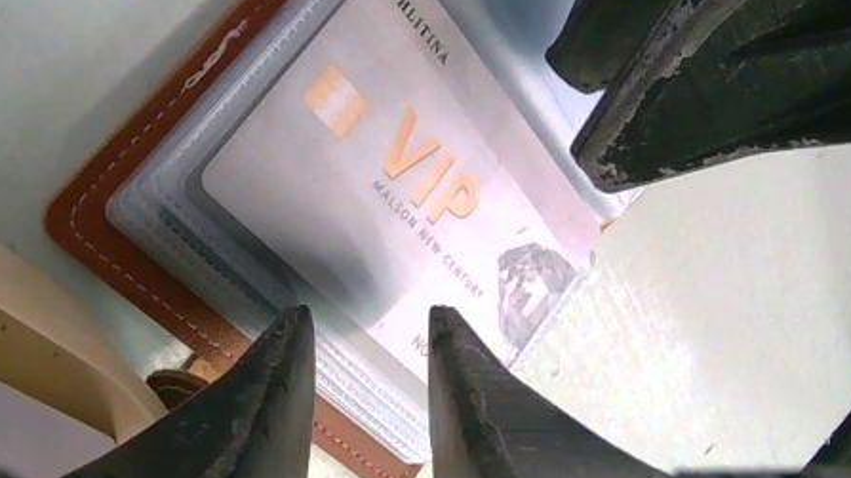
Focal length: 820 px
estimated width of the whitish VIP card: 53 millimeters
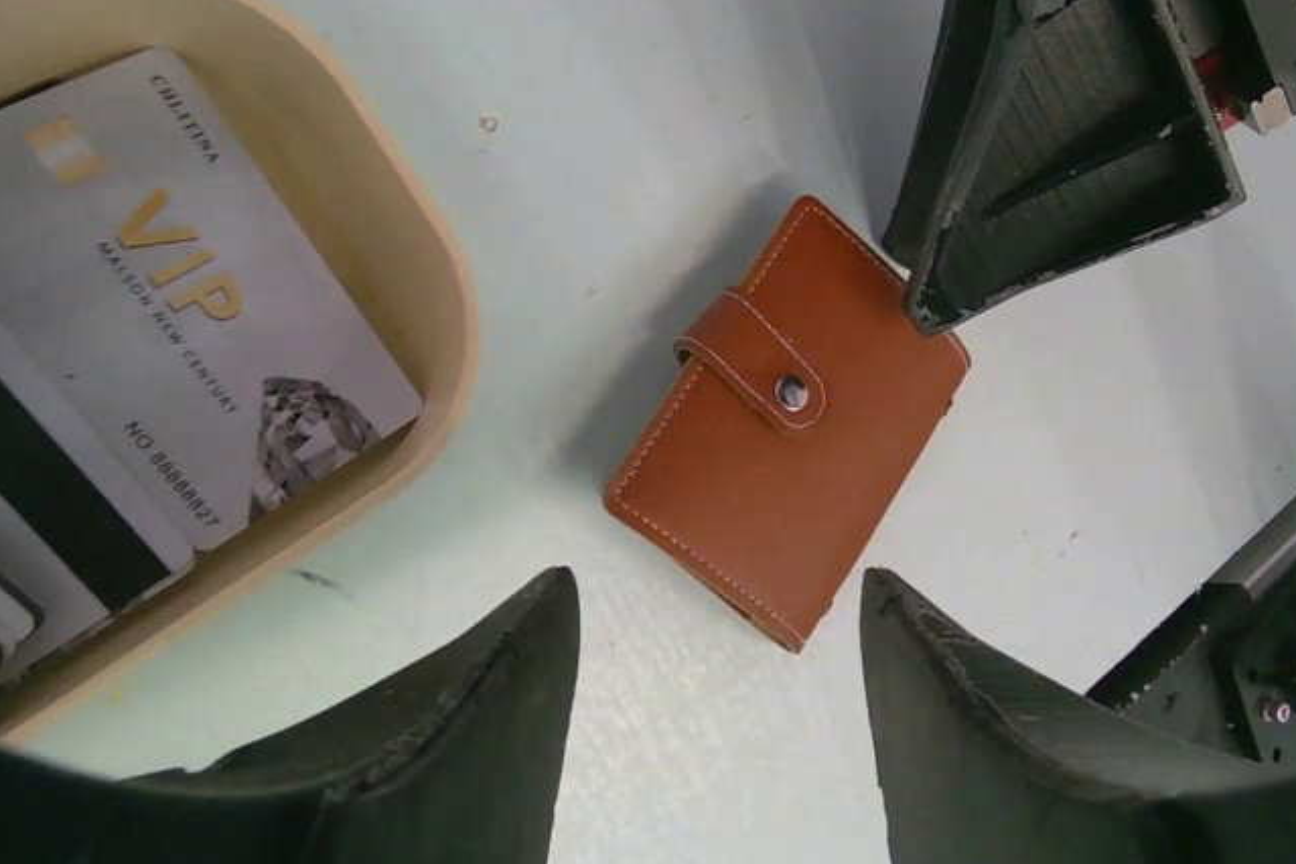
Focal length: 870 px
estimated width of the grey VIP card @ (98, 207): 54 millimeters
